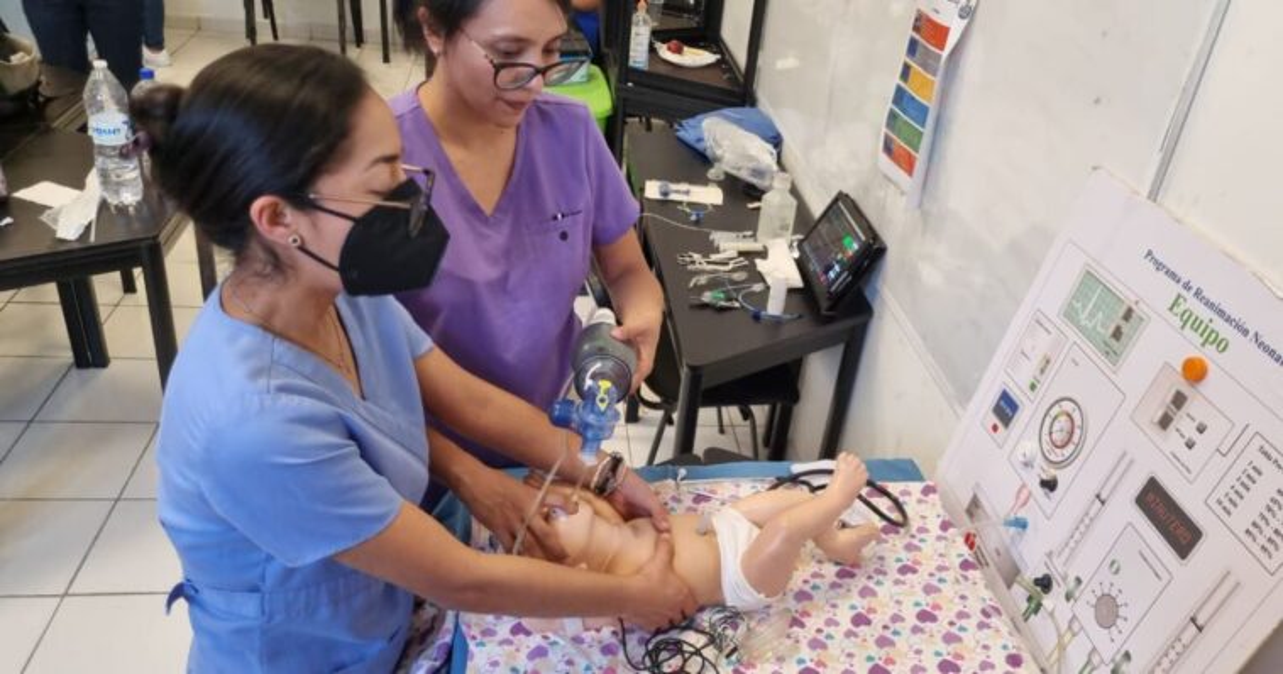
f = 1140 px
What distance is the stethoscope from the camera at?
4.4 feet

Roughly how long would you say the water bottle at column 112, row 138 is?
0.8 feet

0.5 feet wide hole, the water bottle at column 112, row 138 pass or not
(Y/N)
Y

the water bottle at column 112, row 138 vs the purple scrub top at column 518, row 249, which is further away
the water bottle

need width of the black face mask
0.4 feet

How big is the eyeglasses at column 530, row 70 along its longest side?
0.4 feet

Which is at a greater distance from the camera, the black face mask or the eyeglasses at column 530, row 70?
the eyeglasses

